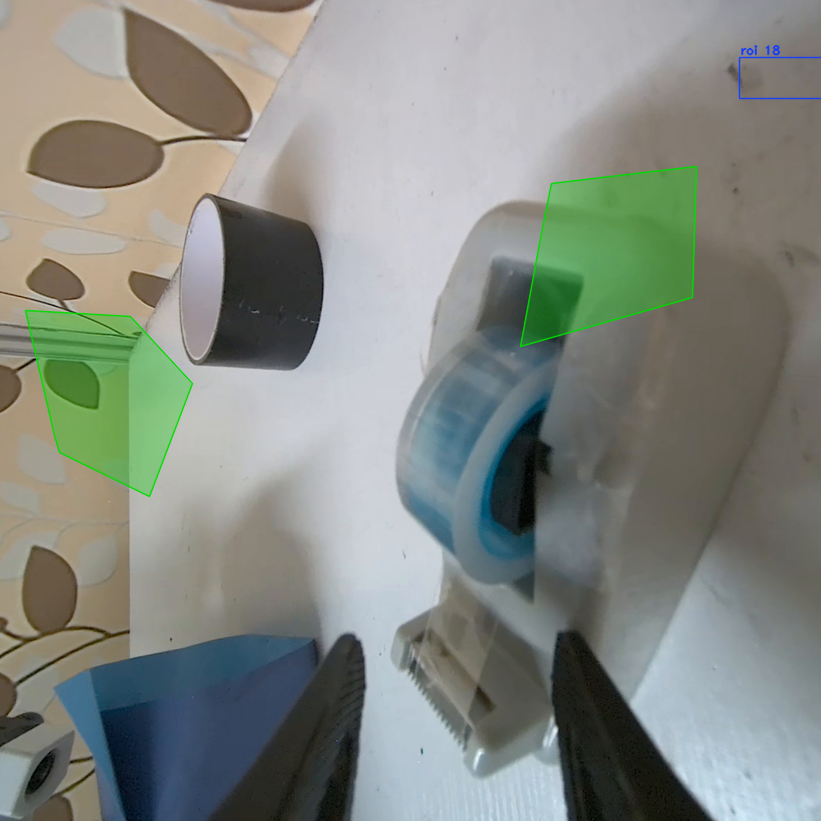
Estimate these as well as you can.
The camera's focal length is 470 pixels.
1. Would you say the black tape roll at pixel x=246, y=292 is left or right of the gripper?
left
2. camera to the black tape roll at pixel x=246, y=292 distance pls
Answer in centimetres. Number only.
22.4
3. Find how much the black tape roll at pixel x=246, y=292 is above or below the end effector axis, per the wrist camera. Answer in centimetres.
2.8 up
